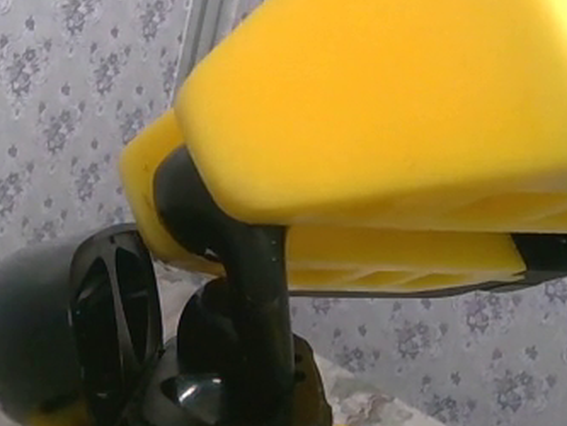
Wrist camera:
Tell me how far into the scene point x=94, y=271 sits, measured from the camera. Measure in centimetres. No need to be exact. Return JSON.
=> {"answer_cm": 8}
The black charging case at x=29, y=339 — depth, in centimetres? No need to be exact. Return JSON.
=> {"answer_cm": 7}
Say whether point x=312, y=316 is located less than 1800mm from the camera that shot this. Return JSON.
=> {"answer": true}
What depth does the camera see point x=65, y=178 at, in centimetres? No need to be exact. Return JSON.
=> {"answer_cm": 74}
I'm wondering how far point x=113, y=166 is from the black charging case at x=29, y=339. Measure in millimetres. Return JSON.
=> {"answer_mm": 758}
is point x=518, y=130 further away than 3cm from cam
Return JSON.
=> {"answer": true}
